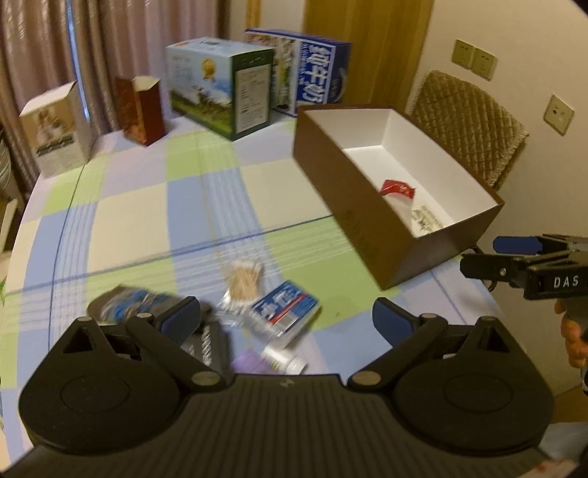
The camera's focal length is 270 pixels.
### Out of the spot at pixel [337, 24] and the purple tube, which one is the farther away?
the spot at pixel [337, 24]

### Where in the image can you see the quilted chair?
[474, 121]

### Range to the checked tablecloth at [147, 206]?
43.3 centimeters

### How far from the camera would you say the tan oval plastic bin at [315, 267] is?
I don't see the tan oval plastic bin anywhere in the frame.

